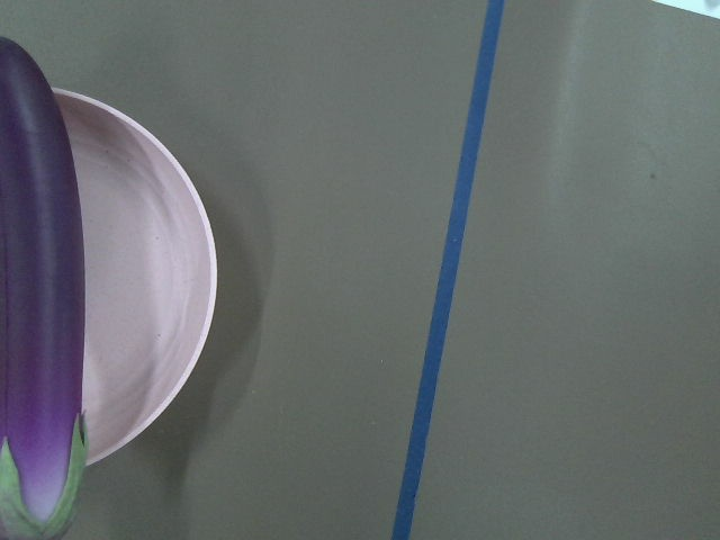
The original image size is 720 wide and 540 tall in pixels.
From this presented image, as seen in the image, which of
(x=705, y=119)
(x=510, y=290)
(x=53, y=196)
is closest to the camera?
(x=53, y=196)

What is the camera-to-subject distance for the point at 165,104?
0.994 ft

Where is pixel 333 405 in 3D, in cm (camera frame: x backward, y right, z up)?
(-30.0, -1.5, -7.7)

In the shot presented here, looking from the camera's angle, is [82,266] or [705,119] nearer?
[82,266]

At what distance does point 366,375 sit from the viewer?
0.995 feet

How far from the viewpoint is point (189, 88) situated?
30.5cm

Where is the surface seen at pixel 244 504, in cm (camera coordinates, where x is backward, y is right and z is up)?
(-29.2, -6.4, -13.0)

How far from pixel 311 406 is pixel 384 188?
135 millimetres

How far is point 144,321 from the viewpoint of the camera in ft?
0.95

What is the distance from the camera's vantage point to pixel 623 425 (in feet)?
1.04

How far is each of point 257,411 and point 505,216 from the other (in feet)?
0.61

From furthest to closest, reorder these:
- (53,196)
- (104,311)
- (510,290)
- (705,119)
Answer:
(705,119) > (510,290) > (104,311) > (53,196)

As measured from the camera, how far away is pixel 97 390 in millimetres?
284

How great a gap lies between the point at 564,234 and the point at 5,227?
0.978 feet

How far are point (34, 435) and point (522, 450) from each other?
0.25 meters

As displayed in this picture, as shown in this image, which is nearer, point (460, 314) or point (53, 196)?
point (53, 196)

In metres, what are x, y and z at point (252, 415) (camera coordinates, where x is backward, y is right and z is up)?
(-0.296, -0.061, -0.081)

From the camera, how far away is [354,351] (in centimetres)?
30.4

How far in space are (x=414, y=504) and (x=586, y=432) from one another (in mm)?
112

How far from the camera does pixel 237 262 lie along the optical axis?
11.84 inches

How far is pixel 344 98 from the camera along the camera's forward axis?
1.028 feet

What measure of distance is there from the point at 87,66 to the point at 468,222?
0.24 metres

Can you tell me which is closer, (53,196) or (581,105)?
(53,196)
